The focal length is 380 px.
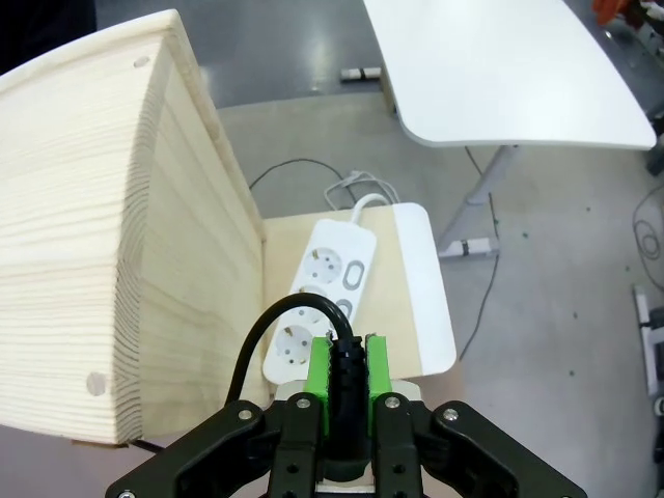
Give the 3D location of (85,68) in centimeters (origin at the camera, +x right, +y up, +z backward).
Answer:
(-12.7, 9.6, -14.5)

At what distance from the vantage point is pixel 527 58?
63.0cm

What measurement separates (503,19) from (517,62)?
0.165 m

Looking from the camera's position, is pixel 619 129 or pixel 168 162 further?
pixel 619 129

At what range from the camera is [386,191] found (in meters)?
1.508

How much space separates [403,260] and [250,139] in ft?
4.525

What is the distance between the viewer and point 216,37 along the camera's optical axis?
187.9cm

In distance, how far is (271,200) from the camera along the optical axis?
59.18 inches

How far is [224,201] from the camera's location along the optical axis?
268mm

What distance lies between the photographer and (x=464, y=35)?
64.5 cm

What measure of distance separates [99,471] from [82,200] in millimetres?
458

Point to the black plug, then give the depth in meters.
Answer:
[344, 375], 0.134 meters

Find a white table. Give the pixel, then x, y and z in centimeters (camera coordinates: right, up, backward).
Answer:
(498, 73), at (31.6, 35.1, -60.9)

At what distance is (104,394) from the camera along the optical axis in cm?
9.9

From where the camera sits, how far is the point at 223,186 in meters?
0.269

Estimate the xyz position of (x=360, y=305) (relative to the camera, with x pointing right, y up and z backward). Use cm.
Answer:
(3.0, -5.2, -40.1)

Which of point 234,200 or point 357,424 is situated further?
point 234,200

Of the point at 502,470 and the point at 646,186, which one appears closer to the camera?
the point at 502,470

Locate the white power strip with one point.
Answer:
[324, 292]

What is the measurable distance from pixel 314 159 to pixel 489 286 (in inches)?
35.10
